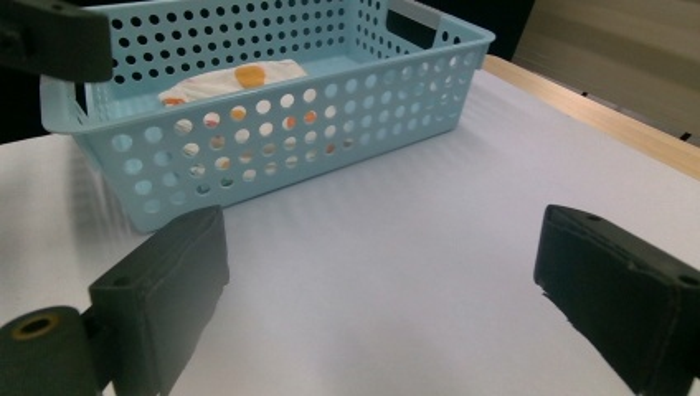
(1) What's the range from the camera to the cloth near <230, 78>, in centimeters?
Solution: 33.1
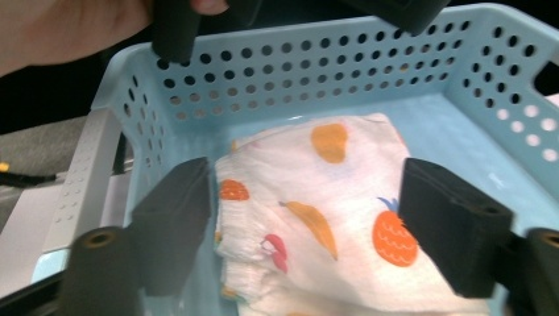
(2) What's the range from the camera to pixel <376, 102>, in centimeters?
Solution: 26.9
